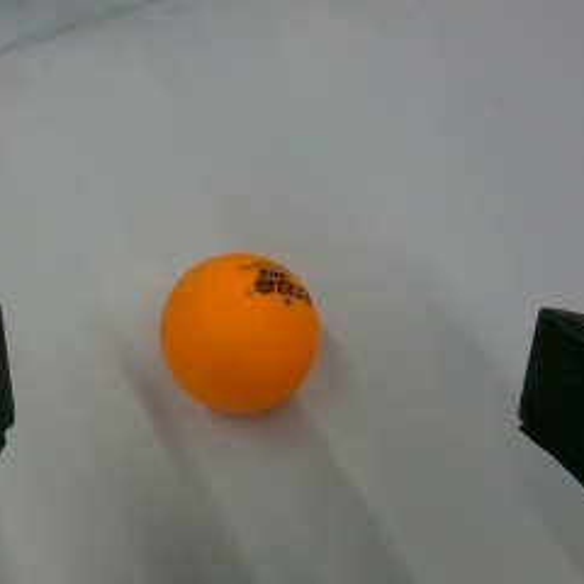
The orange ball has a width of 1.5 inches.
